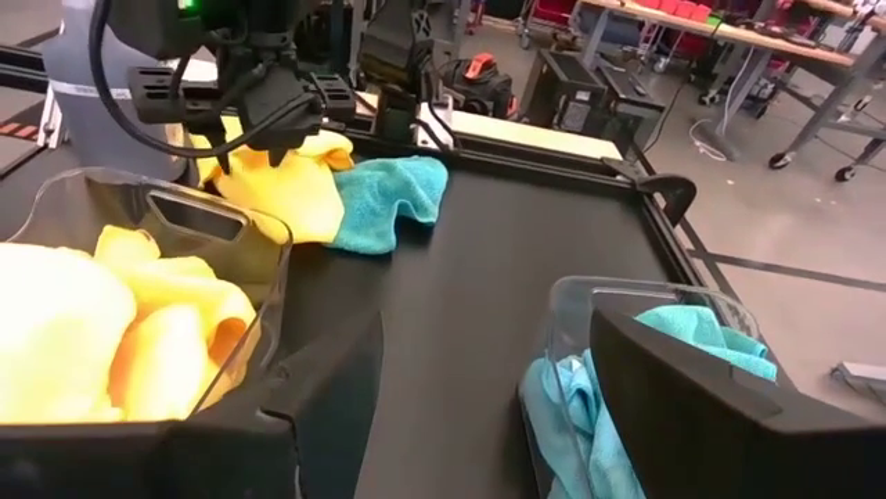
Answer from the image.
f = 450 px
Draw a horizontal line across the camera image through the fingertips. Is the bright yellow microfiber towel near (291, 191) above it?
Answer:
Yes.
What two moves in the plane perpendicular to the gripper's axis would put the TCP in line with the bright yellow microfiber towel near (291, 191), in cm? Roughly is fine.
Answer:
Go 16 centimetres left and 4 centimetres down.
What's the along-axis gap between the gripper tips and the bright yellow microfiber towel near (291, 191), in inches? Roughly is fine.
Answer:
Around 13 inches to go.
